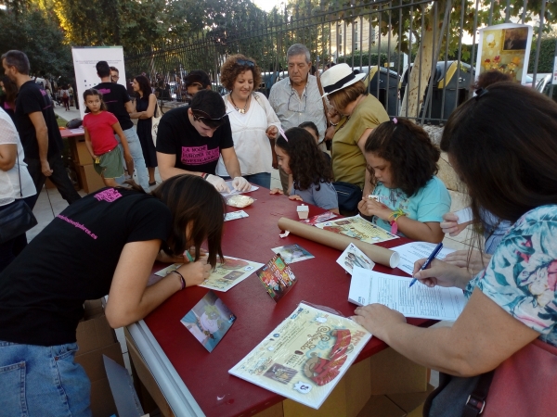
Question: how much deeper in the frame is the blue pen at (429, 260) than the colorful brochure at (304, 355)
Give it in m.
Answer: 0.18

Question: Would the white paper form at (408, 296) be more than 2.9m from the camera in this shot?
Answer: no

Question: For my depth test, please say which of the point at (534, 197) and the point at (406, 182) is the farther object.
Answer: point at (406, 182)

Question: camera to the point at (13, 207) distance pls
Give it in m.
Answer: 1.79

